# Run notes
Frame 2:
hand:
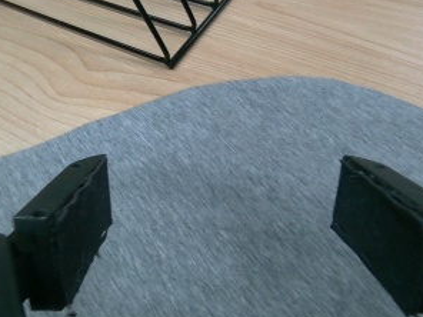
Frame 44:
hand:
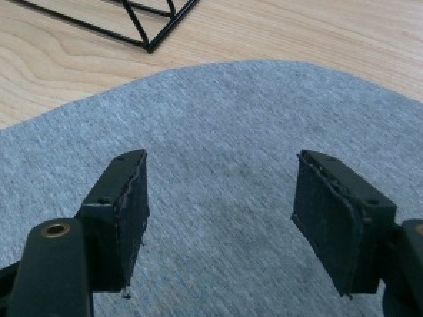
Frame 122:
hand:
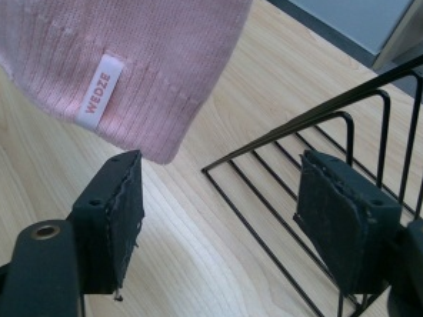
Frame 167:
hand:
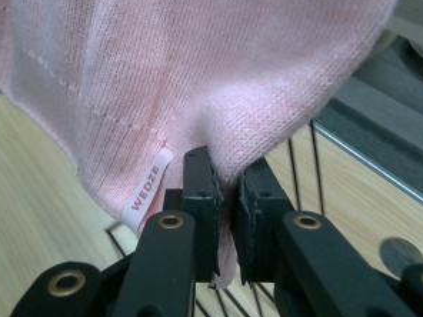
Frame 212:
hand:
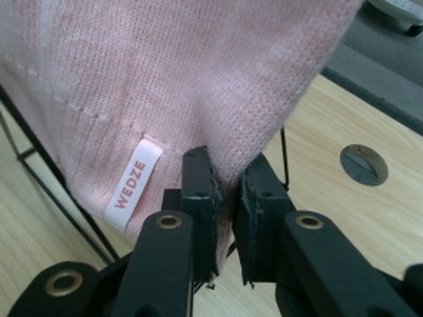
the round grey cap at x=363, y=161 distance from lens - 0.33 metres
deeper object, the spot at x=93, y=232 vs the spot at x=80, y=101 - The spot at x=93, y=232
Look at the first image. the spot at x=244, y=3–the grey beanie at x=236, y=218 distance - 0.16 metres
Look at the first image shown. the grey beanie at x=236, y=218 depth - 0.14 metres
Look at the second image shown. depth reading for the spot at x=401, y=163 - 0.15 metres
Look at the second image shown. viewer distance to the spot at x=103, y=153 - 0.15 metres
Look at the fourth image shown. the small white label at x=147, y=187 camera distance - 0.14 metres
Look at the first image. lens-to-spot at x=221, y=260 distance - 0.13 metres
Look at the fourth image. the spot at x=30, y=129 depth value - 0.43 metres
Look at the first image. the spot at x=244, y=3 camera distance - 0.22 metres
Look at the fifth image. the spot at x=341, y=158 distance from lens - 0.33 metres
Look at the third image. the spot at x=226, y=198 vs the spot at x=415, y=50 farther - The spot at x=415, y=50
